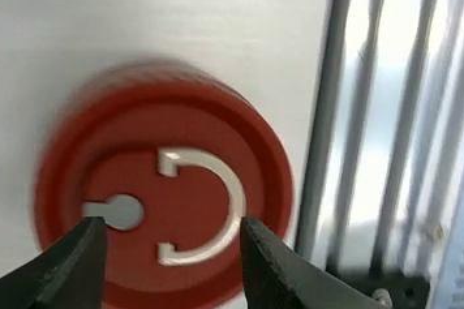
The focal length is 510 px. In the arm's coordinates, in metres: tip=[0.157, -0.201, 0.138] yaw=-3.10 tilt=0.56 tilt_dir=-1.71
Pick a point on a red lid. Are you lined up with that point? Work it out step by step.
Red lid: at (157, 133)
Spot straight below the gripper: (152, 158)
Error right in the image ≈ 0.002 m
Error up in the image ≈ 0.010 m
Image right, in the arm's axes = (cos(yaw), sin(yaw)) = (cos(-3.10), sin(-3.10)) = (-0.999, -0.042)
Image up, in the arm's axes = (-sin(yaw), cos(yaw)) = (0.042, -0.999)
Move = error right * image right + error up * image up = 0.002 * (-0.999, -0.042) + 0.010 * (0.042, -0.999) = (-0.002, -0.010) m
Goal = tip + move = (0.157, -0.201) + (-0.002, -0.010) = (0.155, -0.211) m
Length of the move = sqrt((-0.002)^2 + (-0.010)^2) = 0.010 m
Lined up (within 0.02 m)? 0.010 < 0.02, so yes
